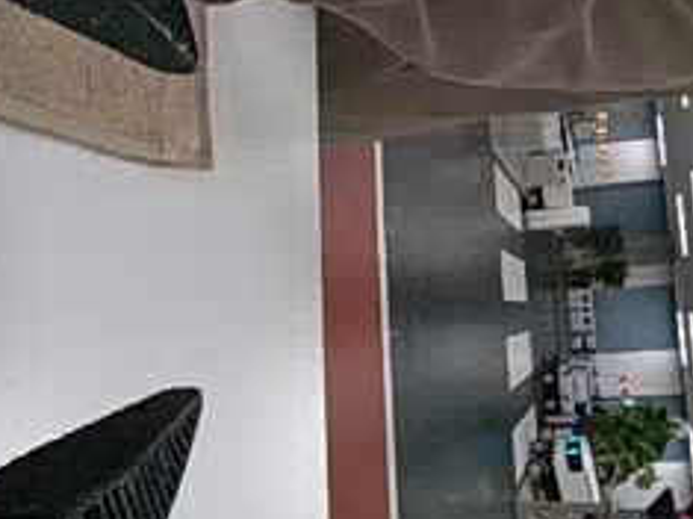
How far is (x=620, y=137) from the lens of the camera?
9.46 meters

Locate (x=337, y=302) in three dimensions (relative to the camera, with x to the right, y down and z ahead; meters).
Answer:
(-0.024, 0.176, 2.731)

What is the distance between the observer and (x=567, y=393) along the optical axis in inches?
360.62

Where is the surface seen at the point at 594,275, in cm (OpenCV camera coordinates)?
(401.8, 27.1, 992.2)

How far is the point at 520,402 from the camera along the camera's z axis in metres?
7.15

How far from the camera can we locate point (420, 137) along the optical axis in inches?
163.14

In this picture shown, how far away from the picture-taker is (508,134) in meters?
7.08

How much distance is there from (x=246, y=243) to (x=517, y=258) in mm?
7479

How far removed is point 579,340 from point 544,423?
1845 mm

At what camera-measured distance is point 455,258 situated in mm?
4750

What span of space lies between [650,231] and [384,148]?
7.62 meters

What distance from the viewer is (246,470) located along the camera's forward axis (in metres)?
0.49

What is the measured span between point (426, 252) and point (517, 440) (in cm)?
352.5

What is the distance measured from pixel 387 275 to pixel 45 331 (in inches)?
118.30

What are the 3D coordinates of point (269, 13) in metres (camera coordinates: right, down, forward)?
(-0.065, -0.216, 0.567)

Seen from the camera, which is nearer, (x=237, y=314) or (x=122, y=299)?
(x=122, y=299)

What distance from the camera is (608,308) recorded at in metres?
9.90

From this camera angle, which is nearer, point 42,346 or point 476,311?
point 42,346

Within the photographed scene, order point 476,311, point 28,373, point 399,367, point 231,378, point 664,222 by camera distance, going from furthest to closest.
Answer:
point 664,222 → point 476,311 → point 399,367 → point 231,378 → point 28,373

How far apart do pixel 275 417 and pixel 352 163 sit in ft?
8.33

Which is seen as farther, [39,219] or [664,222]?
[664,222]

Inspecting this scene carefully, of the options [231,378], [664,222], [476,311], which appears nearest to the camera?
[231,378]

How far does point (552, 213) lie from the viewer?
8945mm
